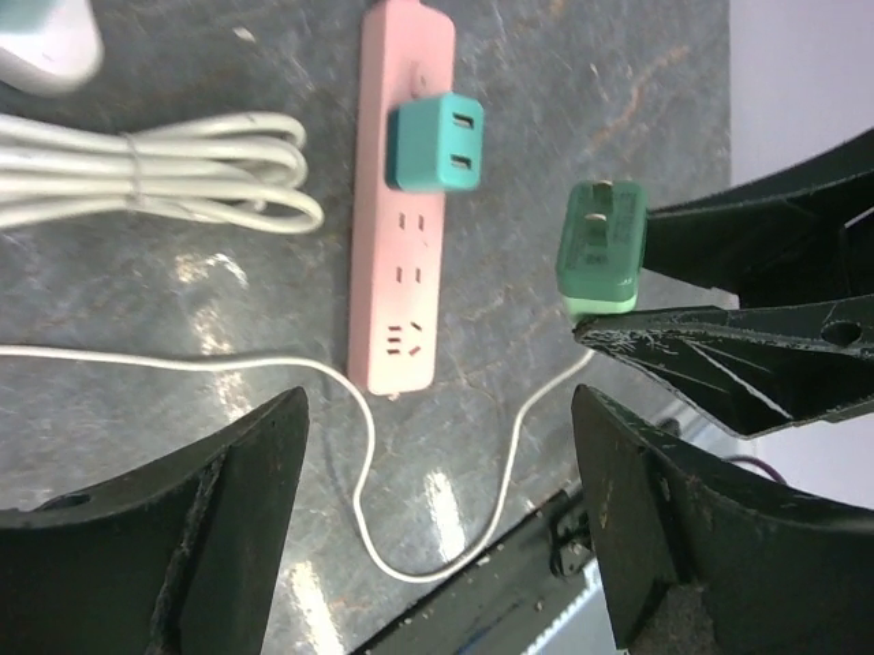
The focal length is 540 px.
(1) pointing line of jaws within 1cm of the pink power strip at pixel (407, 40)
Solution: no
(2) How far must the end effector move forward until its tips are level with the green plug at pixel (598, 265)? Use cm.
Solution: 4.8cm
(3) In the direction the gripper is pointing, how far off is the teal adapter at pixel (434, 133)? Use cm.
Solution: 13.5cm
(4) Could you work out how far sideways the hand has to go to line up with the green plug at pixel (598, 265)? Use cm.
Solution: right 5.2cm
(5) The pink power strip: still ahead of the fingertips after they advance 50cm in the direction they face?
Solution: no
